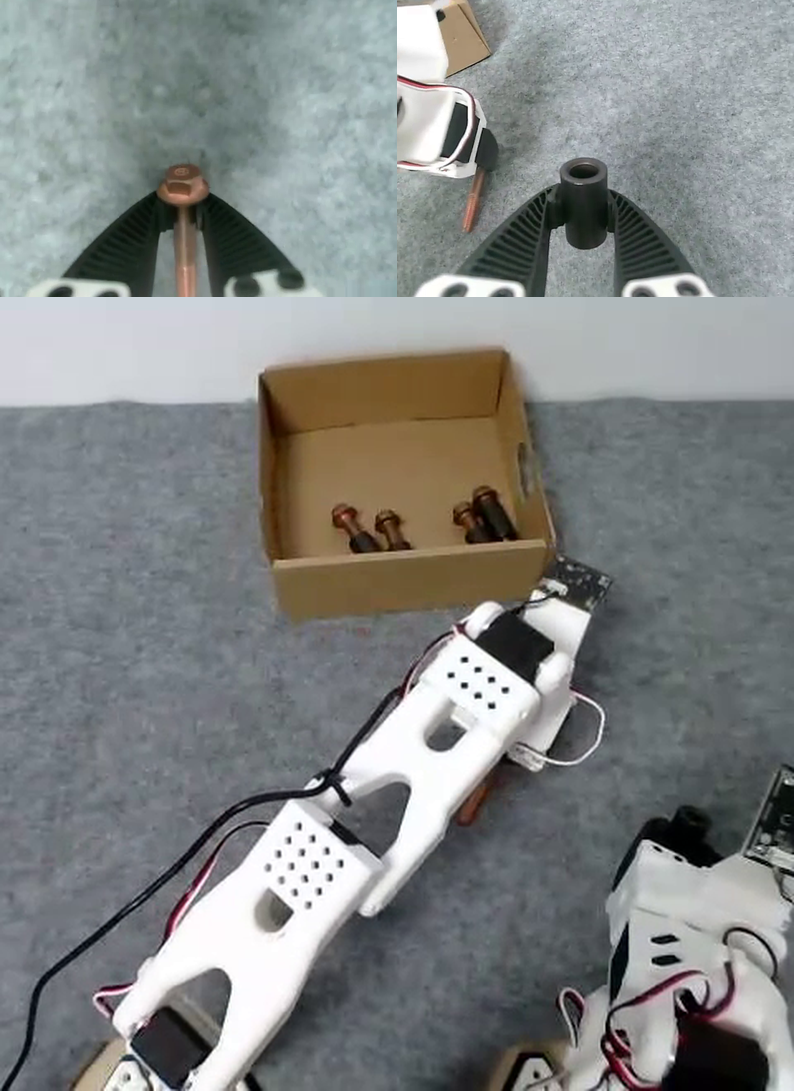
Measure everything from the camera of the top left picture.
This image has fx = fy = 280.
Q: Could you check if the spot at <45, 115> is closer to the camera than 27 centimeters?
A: yes
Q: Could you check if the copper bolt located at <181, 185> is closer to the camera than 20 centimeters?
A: yes
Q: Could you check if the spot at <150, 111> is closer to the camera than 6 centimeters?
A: no
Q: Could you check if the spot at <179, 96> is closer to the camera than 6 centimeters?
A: no
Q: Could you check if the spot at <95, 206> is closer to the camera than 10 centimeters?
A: no
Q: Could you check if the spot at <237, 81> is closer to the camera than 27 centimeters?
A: yes
